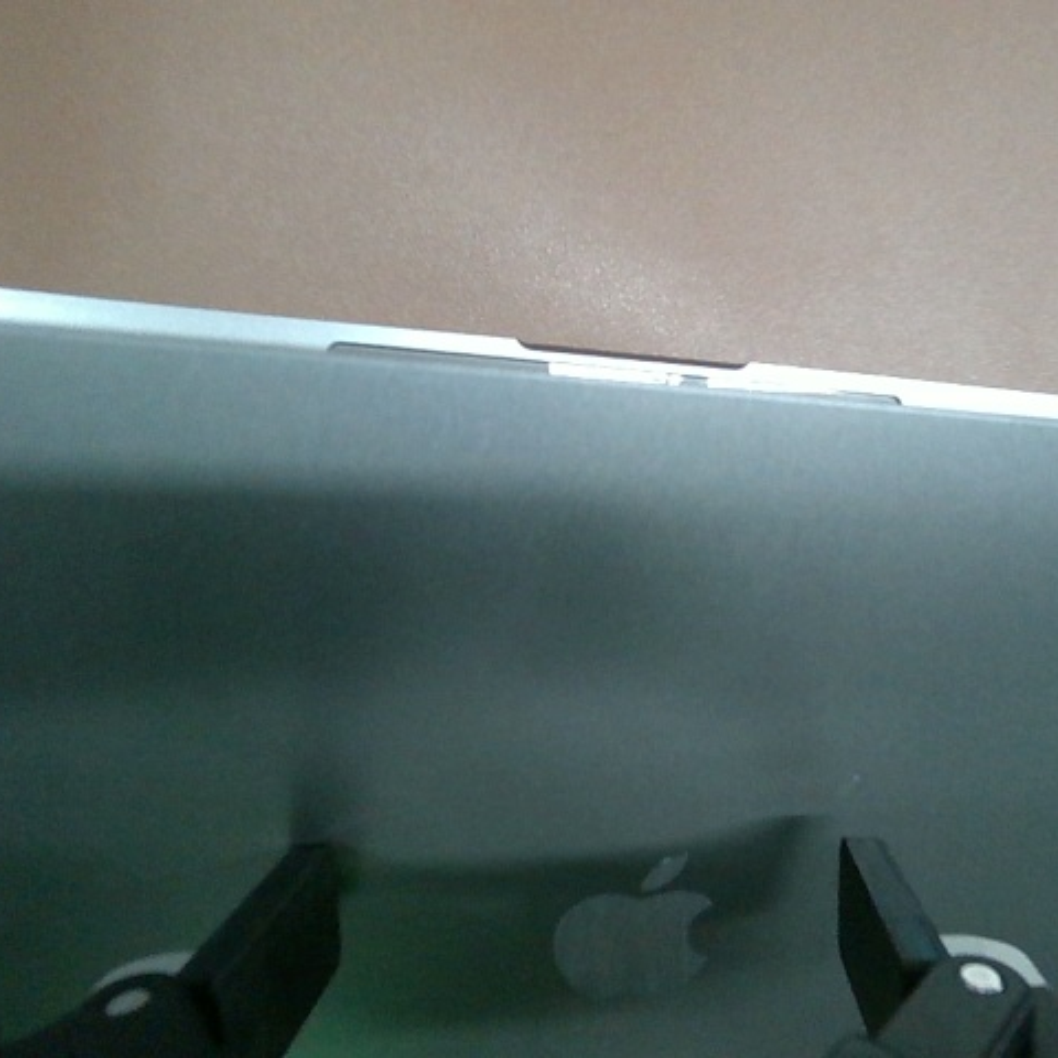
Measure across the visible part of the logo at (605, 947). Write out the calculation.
Real span ≈ 2.6 cm
Endpoints: (554, 951), (693, 941)
Apparent span = √((693 − 554)² + (951 − 941)²) = 139 px
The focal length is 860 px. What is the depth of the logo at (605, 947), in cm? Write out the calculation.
Depth = focal length × real span / apparent span = 860 × 2.6 / 139 = 16.1 cm
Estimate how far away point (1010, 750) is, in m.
0.154
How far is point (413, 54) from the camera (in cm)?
19.0
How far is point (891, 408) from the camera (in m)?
0.125
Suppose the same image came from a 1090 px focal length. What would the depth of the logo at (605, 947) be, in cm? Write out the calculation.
Depth = focal length × real span / apparent span = 1090 × 2.6 / 139 = 20.4 cm
